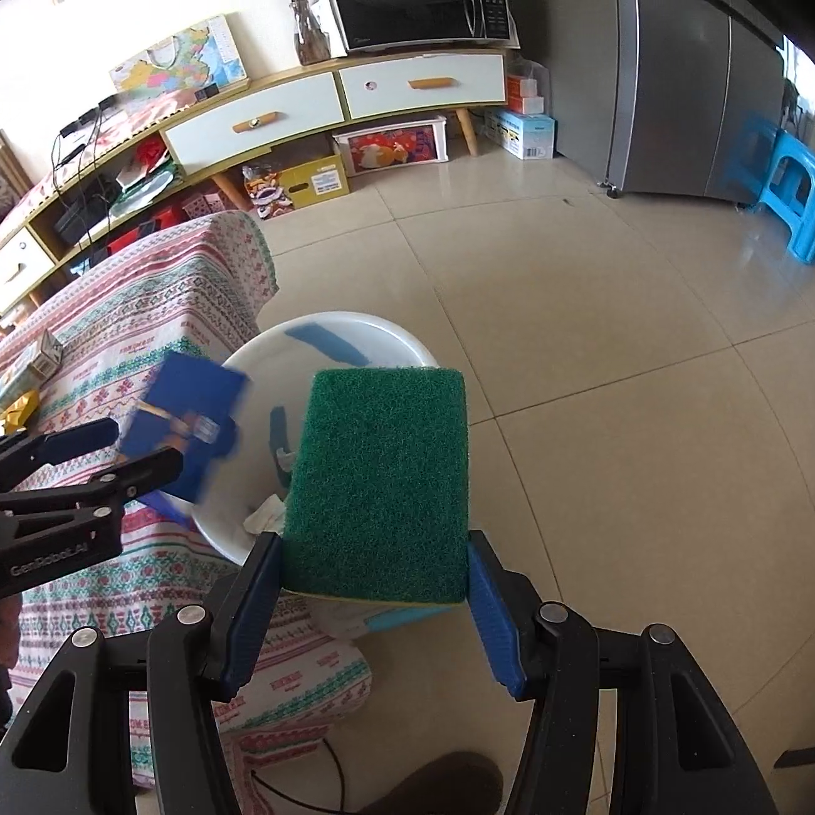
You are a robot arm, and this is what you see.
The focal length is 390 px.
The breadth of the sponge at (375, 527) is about 0.059 meters.
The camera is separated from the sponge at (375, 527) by 0.118 meters.
